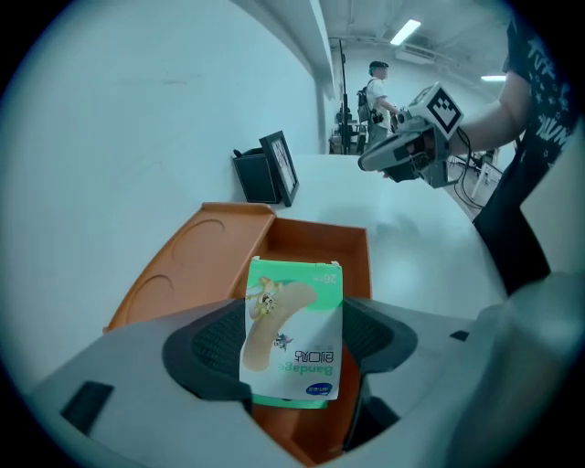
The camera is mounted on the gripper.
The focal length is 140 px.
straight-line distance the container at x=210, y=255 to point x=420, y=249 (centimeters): 36.1
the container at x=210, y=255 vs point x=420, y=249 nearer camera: container at x=210, y=255
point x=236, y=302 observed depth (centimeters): 8.1
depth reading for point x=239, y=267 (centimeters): 14.5
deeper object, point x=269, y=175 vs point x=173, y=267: point x=269, y=175
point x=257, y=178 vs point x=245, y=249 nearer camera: point x=245, y=249
